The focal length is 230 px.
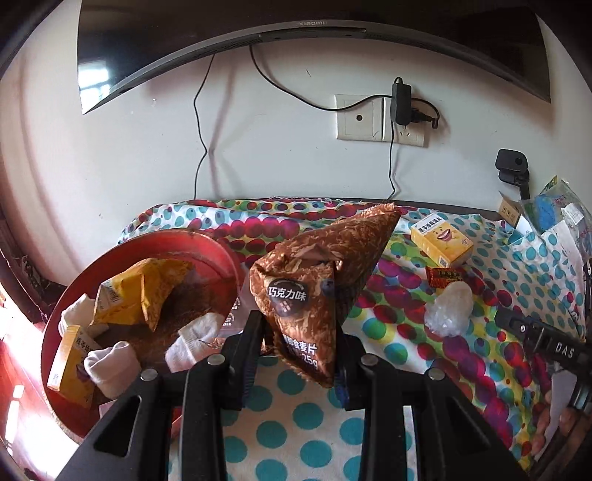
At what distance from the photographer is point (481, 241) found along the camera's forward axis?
0.294 meters

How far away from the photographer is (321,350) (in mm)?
78

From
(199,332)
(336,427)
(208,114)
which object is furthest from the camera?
(208,114)

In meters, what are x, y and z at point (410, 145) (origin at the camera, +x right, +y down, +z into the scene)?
(0.220, -0.206, 0.347)

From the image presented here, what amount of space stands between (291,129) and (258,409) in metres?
0.414

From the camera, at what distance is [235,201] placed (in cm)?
42.9

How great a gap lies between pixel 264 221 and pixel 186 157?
0.841 ft

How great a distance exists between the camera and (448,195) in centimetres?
39.2

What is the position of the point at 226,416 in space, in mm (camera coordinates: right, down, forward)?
(-55, 136, 150)

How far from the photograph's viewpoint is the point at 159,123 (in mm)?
368

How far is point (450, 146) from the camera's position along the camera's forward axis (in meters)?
0.327

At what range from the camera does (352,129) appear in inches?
13.62

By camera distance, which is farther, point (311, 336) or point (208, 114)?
point (208, 114)

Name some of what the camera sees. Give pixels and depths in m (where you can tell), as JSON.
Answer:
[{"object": "yellow bag", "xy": [140, 289], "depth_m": 0.193}, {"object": "monitor", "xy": [296, 22]}, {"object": "brown chocolate oat snack bag", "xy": [318, 281], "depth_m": 0.085}, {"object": "red tray", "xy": [214, 248], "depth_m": 0.283}]

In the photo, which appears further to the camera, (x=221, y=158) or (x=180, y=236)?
(x=221, y=158)

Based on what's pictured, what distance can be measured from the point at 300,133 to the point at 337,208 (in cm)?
15.5

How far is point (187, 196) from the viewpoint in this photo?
48.0cm

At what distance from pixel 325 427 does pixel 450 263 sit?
23.1cm
